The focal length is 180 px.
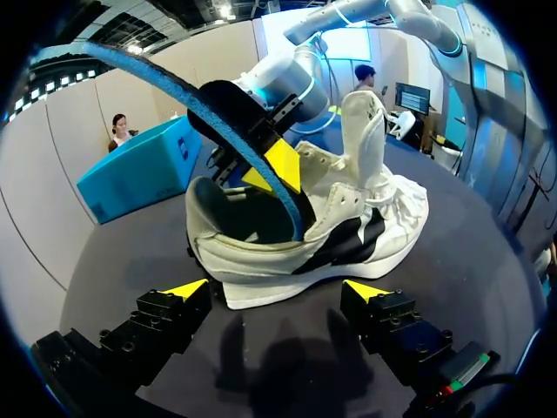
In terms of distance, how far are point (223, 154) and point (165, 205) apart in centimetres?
22.5

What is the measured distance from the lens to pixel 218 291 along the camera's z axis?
186mm

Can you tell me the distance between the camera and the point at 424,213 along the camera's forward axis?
163mm

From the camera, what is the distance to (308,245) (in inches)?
5.05

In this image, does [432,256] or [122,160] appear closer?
[432,256]

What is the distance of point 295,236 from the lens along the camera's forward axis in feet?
0.41

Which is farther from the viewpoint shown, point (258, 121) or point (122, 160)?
point (122, 160)

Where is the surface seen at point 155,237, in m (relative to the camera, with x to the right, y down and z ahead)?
(-0.211, 0.041, 0.267)

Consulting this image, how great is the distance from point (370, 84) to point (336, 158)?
2.01 metres

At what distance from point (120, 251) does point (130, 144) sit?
20.49 inches

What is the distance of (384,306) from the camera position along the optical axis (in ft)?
0.20

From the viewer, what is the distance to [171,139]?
0.32m

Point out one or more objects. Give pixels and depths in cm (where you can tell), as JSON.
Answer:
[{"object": "insole", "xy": [208, 104]}, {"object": "sneaker", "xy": [349, 236], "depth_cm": 14.5}]

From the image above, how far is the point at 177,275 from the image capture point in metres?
0.21

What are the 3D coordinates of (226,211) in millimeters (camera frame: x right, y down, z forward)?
(-43, -2, 153)

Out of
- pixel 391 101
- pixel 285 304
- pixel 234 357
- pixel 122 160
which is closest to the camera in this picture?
pixel 234 357

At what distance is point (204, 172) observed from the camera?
1.403ft

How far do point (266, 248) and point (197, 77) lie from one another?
2514 millimetres
